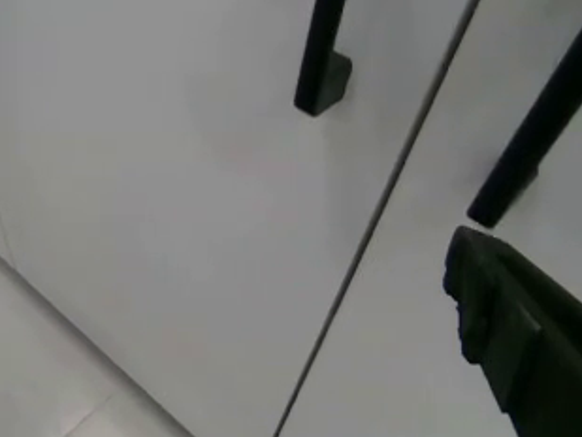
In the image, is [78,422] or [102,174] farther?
[78,422]

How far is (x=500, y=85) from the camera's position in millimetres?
227

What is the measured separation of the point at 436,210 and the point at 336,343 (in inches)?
5.11

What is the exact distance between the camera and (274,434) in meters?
0.498

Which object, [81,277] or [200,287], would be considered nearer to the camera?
[200,287]

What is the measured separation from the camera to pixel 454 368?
31.7cm

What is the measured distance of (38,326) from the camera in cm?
79.1

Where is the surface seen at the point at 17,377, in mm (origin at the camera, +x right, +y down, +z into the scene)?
(-355, 208, 744)

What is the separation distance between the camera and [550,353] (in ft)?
0.323

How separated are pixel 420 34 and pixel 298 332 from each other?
0.210 m

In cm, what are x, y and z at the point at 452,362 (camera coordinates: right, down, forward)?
(7.6, 7.1, 31.4)

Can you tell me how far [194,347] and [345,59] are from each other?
319 millimetres

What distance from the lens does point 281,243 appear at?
350 mm

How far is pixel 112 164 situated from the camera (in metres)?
0.425

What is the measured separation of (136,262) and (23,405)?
1.243ft

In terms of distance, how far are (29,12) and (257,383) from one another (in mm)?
307

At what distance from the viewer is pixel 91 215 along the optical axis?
0.492 m

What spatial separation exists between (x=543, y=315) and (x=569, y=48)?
4.32 inches

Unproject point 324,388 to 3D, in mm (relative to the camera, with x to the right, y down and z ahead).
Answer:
(21, 112, 406)

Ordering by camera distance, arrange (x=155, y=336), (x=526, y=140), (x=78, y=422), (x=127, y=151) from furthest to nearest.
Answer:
(x=78, y=422) → (x=155, y=336) → (x=127, y=151) → (x=526, y=140)

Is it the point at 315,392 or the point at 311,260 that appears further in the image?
the point at 315,392

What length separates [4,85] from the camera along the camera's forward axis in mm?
464

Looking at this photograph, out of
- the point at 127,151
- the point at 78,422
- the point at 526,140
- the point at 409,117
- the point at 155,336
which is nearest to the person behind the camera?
the point at 526,140
